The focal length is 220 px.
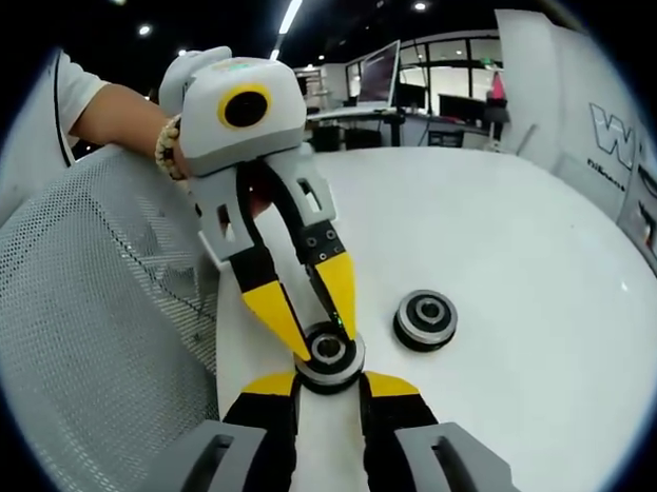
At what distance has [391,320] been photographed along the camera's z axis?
0.490ft

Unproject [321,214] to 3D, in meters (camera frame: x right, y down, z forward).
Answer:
(-0.004, -0.018, 0.127)

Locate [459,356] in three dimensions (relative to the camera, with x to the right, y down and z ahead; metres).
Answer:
(0.089, 0.073, 0.118)

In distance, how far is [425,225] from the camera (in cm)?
24.4

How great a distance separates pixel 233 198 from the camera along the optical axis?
121 millimetres

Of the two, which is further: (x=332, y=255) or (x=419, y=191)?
(x=419, y=191)

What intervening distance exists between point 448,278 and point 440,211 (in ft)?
0.427

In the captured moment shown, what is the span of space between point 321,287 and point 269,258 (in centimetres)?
3.3

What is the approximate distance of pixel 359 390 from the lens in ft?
0.362

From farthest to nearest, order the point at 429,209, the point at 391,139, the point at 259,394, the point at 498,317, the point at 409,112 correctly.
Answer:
the point at 409,112 > the point at 391,139 > the point at 429,209 > the point at 498,317 > the point at 259,394

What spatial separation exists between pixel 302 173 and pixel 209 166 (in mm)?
58

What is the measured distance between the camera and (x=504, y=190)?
0.344 metres

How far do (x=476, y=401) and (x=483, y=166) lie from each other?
586 millimetres

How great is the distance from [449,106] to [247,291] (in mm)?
3555

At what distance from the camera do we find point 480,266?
184 millimetres

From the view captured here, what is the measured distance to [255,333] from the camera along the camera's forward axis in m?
0.149

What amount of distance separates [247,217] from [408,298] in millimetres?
116

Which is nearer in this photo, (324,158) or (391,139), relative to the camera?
(324,158)

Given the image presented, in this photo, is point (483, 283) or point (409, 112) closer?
point (483, 283)

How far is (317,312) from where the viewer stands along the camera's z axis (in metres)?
0.161

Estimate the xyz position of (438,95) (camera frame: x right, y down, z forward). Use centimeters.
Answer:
(166.9, -237.9, 256.7)

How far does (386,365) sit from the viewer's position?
123 mm

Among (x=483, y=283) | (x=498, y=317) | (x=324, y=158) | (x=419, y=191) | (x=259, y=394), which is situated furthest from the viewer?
(x=324, y=158)
